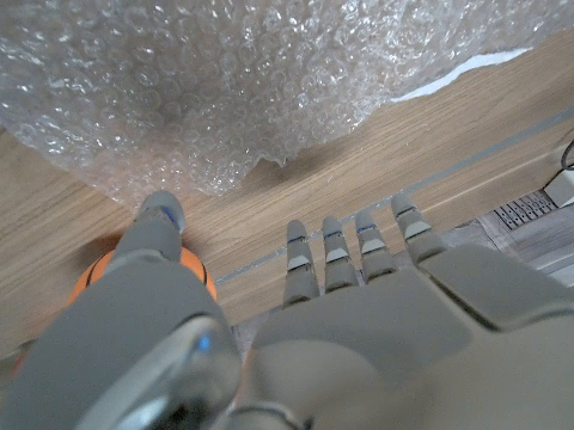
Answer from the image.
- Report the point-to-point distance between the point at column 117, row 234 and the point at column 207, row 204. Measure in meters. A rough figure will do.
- I'd say 0.08 metres.
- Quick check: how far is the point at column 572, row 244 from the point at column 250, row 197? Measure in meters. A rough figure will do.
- Somewhere around 0.57 metres.
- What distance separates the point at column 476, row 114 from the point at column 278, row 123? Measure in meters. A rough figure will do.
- Somewhere around 0.21 metres.
